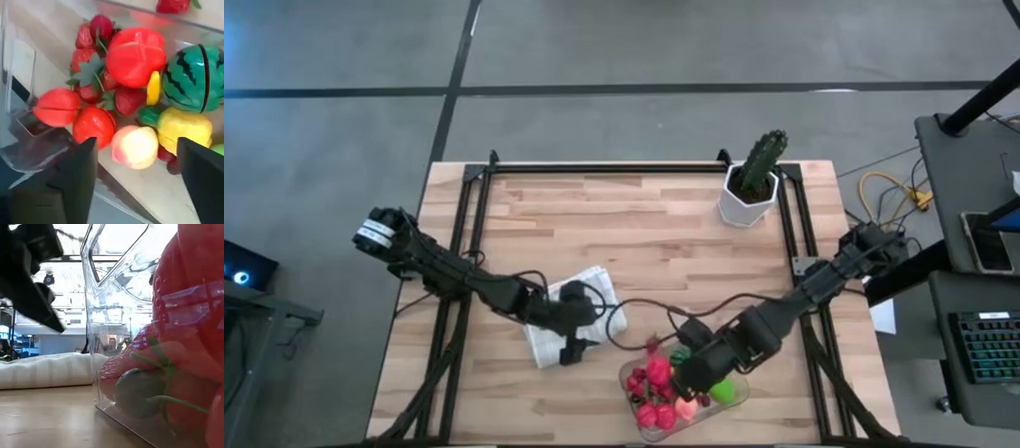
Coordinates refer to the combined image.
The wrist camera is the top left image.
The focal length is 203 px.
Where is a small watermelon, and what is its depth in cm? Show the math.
Pixel: (199, 70)
Endpoints: (192, 111), (205, 45)
Size in the image = sqrt((205 - 192)^2 + (111 - 45)^2) = 67 px
Actual size: about 5.4 cm
Depth = focal length * actual size / size in the image = 203 * 5.4 / 67 = 16.4 cm
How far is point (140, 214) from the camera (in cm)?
28.2
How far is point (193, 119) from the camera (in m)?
0.19
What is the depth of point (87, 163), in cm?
8.1
